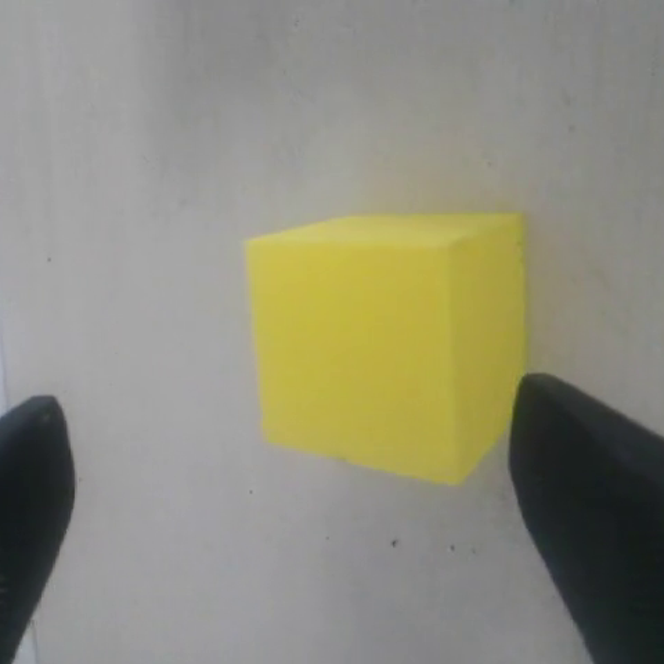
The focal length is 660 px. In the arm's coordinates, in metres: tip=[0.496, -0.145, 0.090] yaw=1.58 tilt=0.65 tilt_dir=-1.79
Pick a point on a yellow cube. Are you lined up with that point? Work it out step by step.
Yellow cube: pixel (388, 317)
Spot straight below the gripper: (404, 379)
Error right in the image ≈ -0.006 m
Error up in the image ≈ 0.015 m
Image right, in the arm's axes = (cos(yaw), sin(yaw)) = (cos(1.58), sin(1.58)) = (-0.009, 1.000)
Image up, in the arm's axes = (-sin(yaw), cos(yaw)) = (-1.000, -0.009)
Move = error right × image right + error up × image up = -0.006 × (-0.009, 1.000) + 0.015 × (-1.000, -0.009) = (-0.015, -0.006) m
New position = tip + move = (0.496, -0.145) + (-0.015, -0.006) = (0.481, -0.151) m
Length of the move = √((-0.015)² + (-0.006)²) = 0.016 m
Lined up (within 0.02 m)? 0.016 < 0.02, so yes
